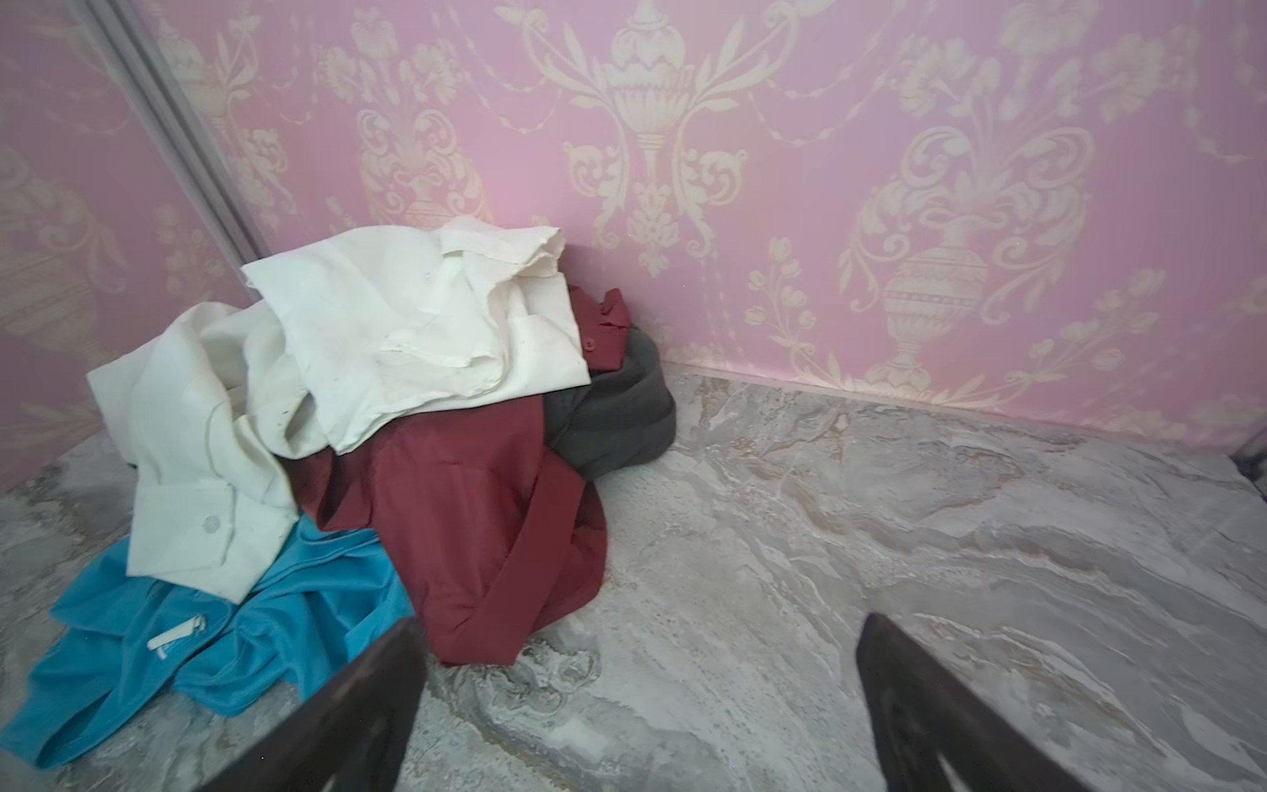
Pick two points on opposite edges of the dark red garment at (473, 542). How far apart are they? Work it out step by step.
True size ≈ 15.7 cm
Opposite edges: (400, 417), (528, 635)
Apparent size = √((528 - 400)² + (635 - 417)²) = 253 px
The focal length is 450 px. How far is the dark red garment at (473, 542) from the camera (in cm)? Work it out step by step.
Distance from the camera = focal length · true size / apparent size = 450 · 15.7 / 253 = 27.9 cm
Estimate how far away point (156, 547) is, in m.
0.311
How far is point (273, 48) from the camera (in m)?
0.473
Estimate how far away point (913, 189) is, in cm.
37.9
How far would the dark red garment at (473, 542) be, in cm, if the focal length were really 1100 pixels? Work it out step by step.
Distance from the camera = focal length · true size / apparent size = 1100 · 15.7 / 253 = 68.3 cm
